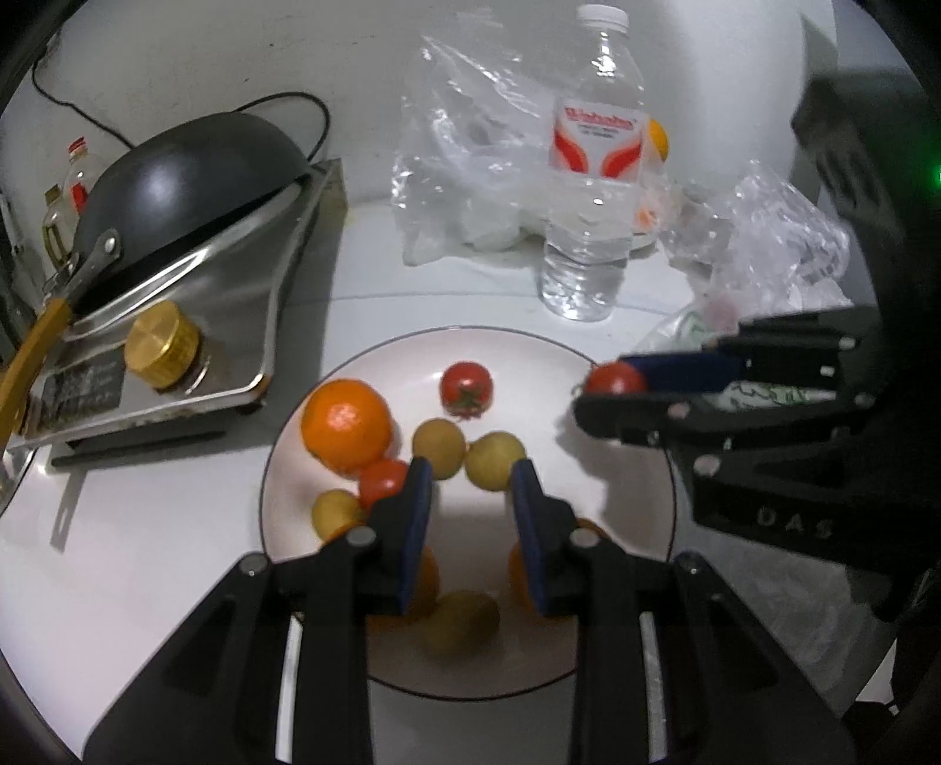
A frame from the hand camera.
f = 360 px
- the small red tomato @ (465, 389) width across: 1 inch.
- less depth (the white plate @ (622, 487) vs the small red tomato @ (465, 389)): The white plate.
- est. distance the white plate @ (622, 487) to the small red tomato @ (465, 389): 4 inches.
